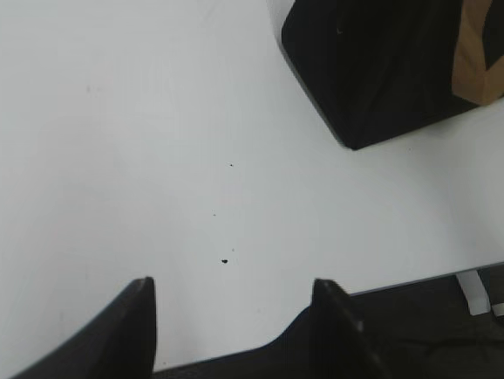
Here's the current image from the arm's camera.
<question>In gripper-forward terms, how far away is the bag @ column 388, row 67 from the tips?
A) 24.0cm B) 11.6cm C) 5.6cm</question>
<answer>A</answer>
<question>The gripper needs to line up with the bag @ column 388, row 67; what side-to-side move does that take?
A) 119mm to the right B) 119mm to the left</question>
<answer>A</answer>
